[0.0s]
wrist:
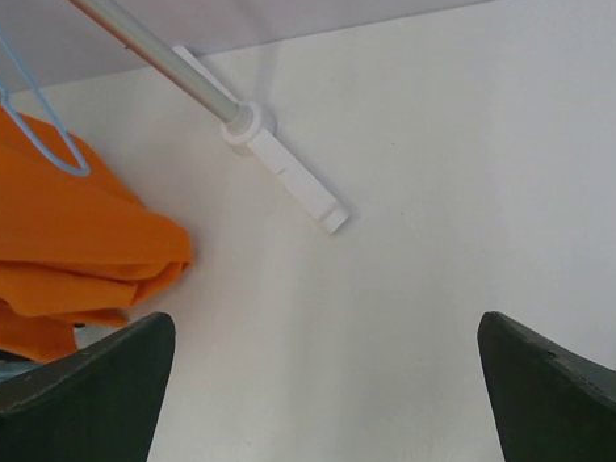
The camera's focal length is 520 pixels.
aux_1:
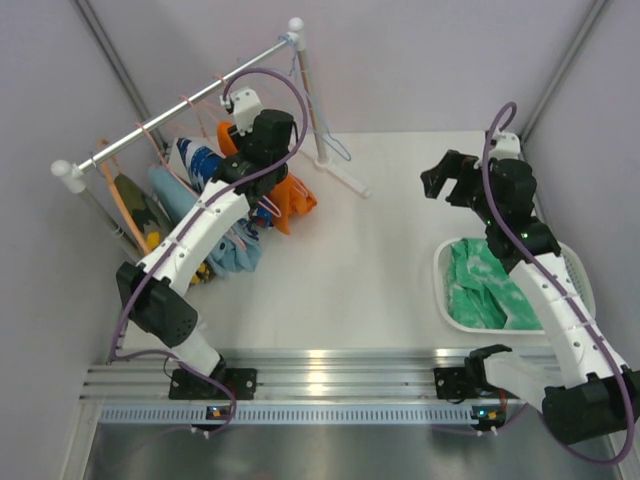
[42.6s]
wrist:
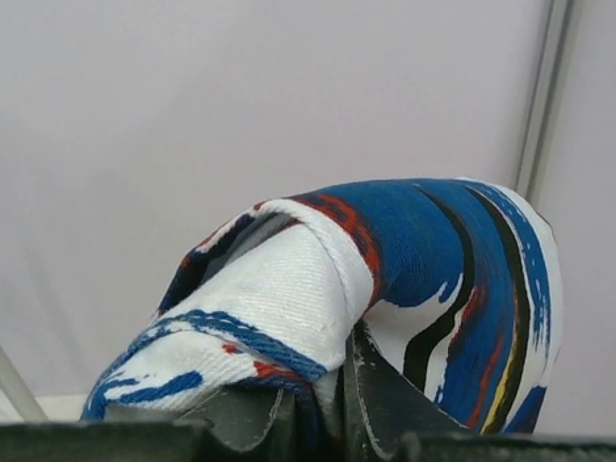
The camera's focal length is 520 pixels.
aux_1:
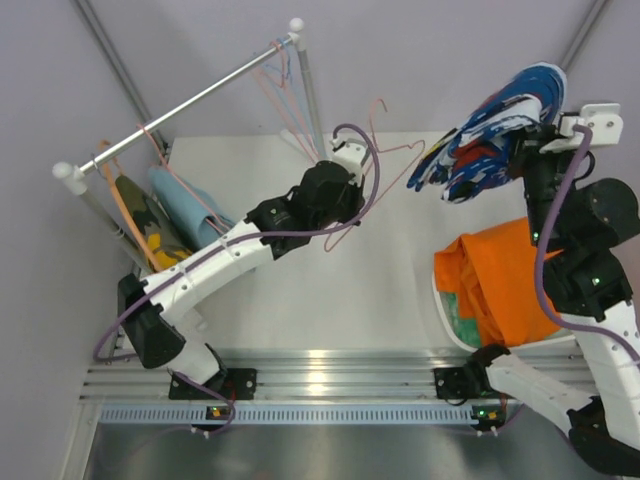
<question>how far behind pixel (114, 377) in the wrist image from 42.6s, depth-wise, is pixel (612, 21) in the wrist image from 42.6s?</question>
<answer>Around 16.4 in</answer>
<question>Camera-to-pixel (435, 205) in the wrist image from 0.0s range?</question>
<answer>Around 18.6 in</answer>
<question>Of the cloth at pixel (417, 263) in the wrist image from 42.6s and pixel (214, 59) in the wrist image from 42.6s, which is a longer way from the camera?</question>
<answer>Pixel (214, 59) in the wrist image from 42.6s</answer>
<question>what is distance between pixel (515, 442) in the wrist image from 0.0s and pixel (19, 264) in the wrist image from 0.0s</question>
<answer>Around 15.0 in</answer>
